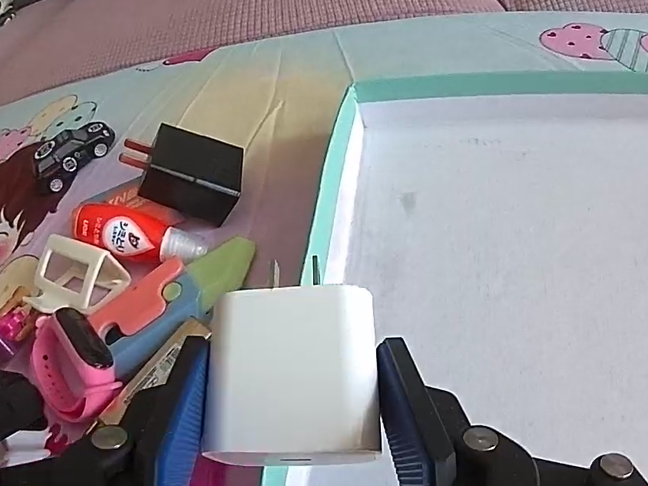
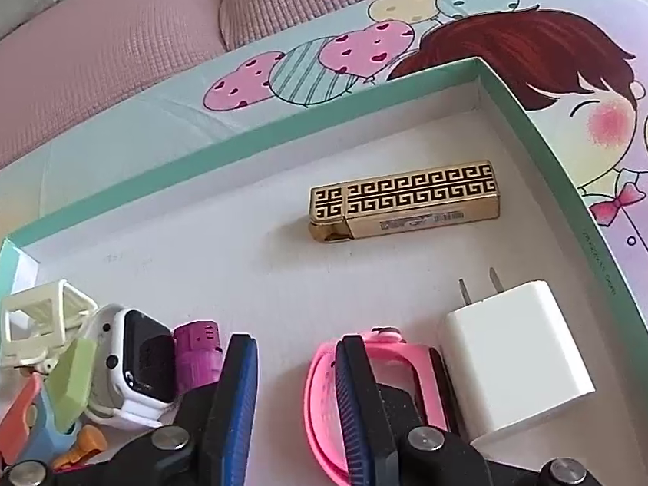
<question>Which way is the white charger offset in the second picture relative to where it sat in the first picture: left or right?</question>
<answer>right</answer>
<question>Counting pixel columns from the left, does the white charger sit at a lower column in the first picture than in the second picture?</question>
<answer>yes</answer>
